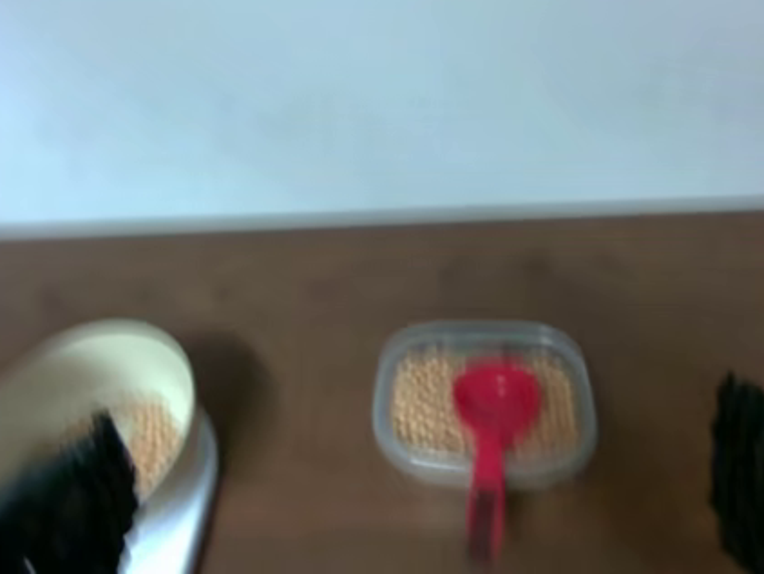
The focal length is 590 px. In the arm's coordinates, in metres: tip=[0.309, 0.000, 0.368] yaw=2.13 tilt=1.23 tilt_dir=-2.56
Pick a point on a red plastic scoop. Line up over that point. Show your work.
Red plastic scoop: pixel (498, 390)
Spot straight below the gripper: below the image
Gap right in the image ≈ 0.050 m
Gap up in the image ≈ 0.204 m
Image right, in the arm's axes = (cos(yaw), sin(yaw)) = (cos(2.13), sin(2.13)) = (-0.531, 0.848)
Image up, in the arm's axes = (-sin(yaw), cos(yaw)) = (-0.848, -0.531)
Move = gap right * image right + gap up * image up = 0.050 * (-0.531, 0.848) + 0.204 * (-0.848, -0.531) = (-0.200, -0.066) m
New position = tip + move = (0.309, 0.000) + (-0.200, -0.066) = (0.109, -0.066) m
Distance to move = sqrt((-0.200)^2 + (-0.066)^2) = 0.211 m
Already lined up (within 0.02 m)? 0.211 >= 0.02, so no
